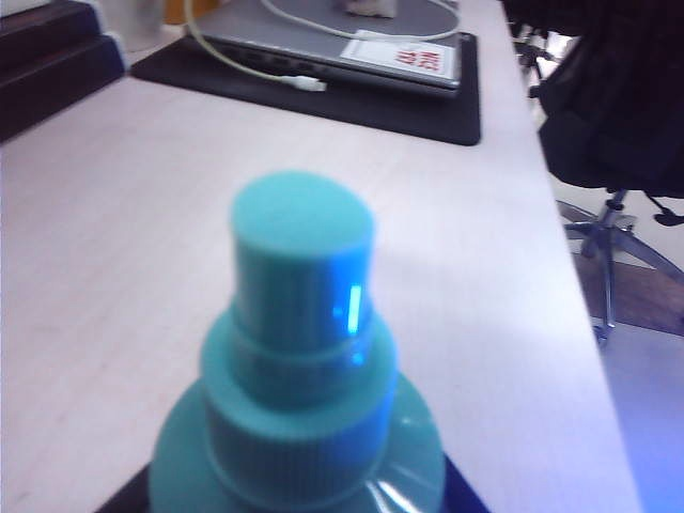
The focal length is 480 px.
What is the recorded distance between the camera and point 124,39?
1.276 feet

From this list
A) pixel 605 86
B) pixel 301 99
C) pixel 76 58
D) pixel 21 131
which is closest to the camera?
pixel 21 131

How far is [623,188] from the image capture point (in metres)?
1.077

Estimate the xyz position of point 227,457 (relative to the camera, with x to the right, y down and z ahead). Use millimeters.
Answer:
(-20, 33, 79)

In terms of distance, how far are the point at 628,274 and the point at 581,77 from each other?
0.640 metres

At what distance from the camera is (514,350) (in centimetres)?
19.9

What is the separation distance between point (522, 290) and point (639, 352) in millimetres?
1178

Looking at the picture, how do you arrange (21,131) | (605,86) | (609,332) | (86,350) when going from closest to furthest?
1. (86,350)
2. (21,131)
3. (605,86)
4. (609,332)

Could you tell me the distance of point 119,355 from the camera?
0.558ft

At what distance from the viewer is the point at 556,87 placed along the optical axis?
1193mm

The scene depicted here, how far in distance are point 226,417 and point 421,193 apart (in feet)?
0.745

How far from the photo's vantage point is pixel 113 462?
0.141 m

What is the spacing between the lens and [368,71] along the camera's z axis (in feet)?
1.249

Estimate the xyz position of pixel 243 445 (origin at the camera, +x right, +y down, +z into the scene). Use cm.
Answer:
(-1.7, 3.0, 7.7)

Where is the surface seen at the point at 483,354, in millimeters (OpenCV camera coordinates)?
(53, 39, 194)

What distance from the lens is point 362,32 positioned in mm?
438

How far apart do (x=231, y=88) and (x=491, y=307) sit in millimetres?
256

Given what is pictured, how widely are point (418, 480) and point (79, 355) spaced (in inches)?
5.26

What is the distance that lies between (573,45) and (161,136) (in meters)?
1.145

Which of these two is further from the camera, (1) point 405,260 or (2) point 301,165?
(2) point 301,165

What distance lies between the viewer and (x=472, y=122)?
1.229 ft

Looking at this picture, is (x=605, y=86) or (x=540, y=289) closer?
(x=540, y=289)
